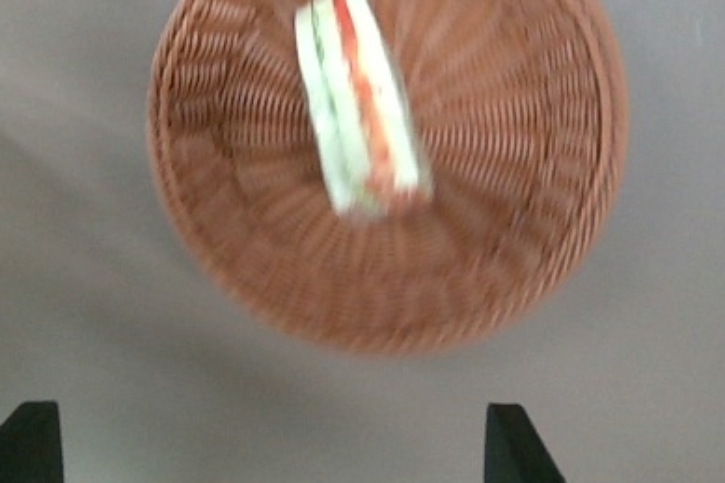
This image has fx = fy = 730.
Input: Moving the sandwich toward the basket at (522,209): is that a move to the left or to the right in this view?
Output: right
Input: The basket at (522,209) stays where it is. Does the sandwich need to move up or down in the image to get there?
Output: down
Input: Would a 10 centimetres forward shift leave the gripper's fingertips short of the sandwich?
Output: yes
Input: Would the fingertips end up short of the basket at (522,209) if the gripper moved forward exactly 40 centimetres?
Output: no
